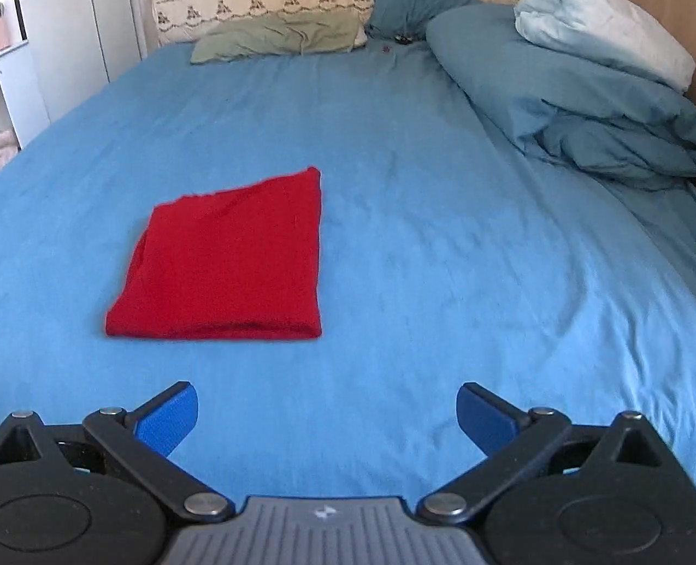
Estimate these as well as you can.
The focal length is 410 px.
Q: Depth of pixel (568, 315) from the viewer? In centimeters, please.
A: 42.3 cm or so.
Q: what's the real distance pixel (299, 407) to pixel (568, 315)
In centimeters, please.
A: They're about 32.1 cm apart.
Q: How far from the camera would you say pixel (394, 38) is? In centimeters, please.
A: 143.4 cm or so.
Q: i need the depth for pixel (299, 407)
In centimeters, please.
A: 34.0 cm from the camera.
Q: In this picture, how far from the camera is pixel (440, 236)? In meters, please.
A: Around 0.538 m.
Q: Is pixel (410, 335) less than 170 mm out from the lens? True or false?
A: False
